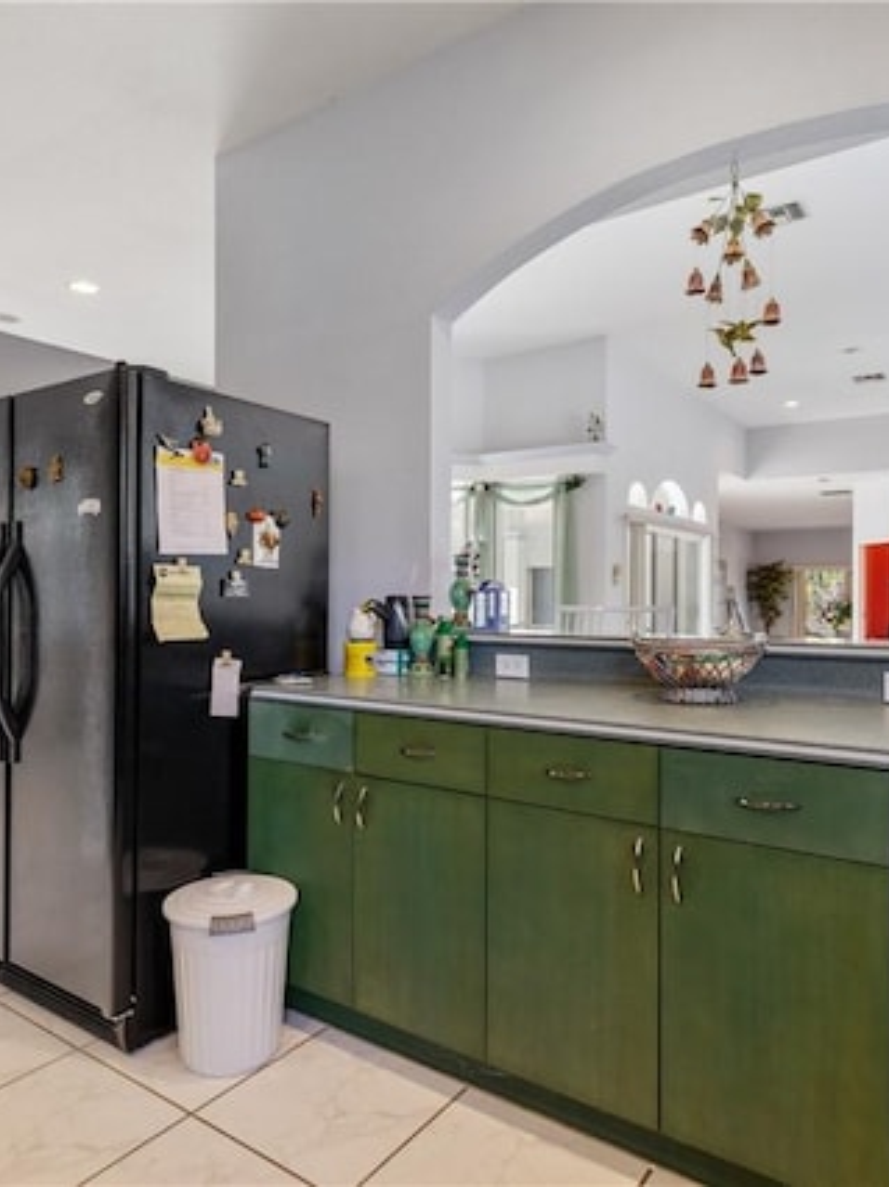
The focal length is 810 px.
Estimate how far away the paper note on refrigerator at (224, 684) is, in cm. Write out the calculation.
Edge pixels: (229, 650), (223, 718)
True span ≈ 19.7 cm
Span in the image = √((229 − 223)² + (718 − 650)²) = 68 px
Distance = focal length × true span ÷ span in the image = 810 × 19.7 ÷ 68 = 234.7 cm
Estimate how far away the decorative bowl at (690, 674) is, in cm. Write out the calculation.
Edge pixels: (634, 651), (764, 651)
True span ≈ 32.9 cm
Span in the image = 764 − 634 = 130 px
Distance = focal length × true span ÷ span in the image = 810 × 32.9 ÷ 130 = 205.0 cm
